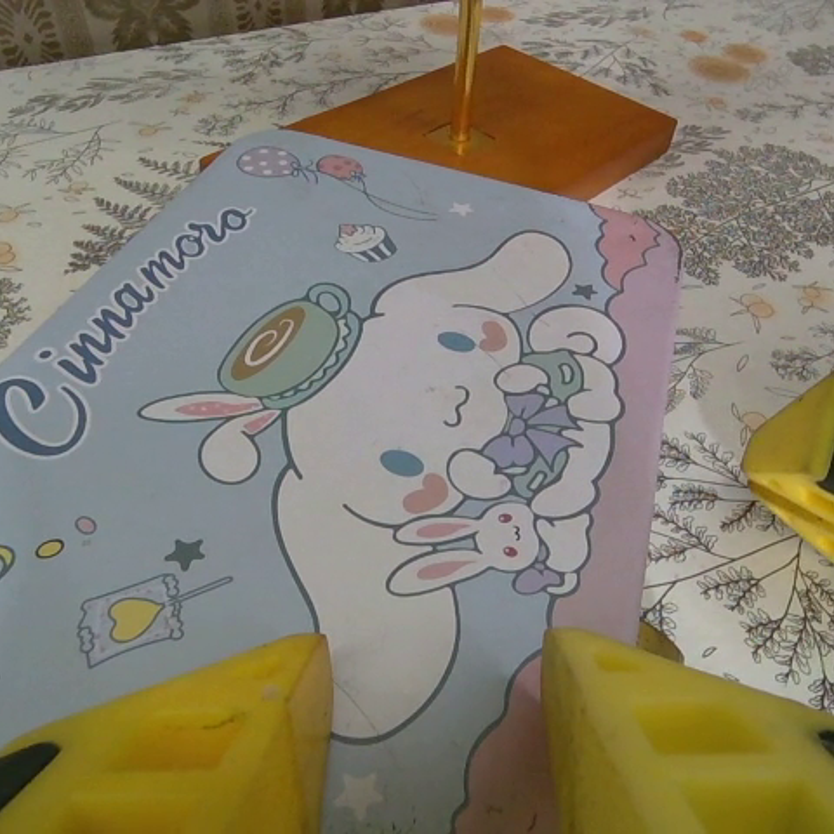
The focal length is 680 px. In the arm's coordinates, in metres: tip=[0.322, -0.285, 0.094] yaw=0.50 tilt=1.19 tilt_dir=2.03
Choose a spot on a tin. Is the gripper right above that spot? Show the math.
Tin: pixel (296, 400)
Spot straight below the gripper: (430, 693)
Offset right in the image ≈ -0.026 m
Offset up in the image ≈ 0.057 m
Image right, in the arm's axes = (cos(yaw), sin(yaw)) = (cos(0.50), sin(0.50)) = (0.878, 0.479)
Image up, in the arm's axes = (-sin(yaw), cos(yaw)) = (-0.479, 0.878)
Move = offset right * image right + offset up * image up = -0.026 * (0.878, 0.479) + 0.057 * (-0.479, 0.878) = (-0.050, 0.038) m
Target = tip + move = (0.322, -0.285) + (-0.050, 0.038) = (0.272, -0.247) m
Distance to move = sqrt((-0.050)^2 + 0.038^2) = 0.063 m
Lined up (within 0.02 m)? 0.063 >= 0.02, so no
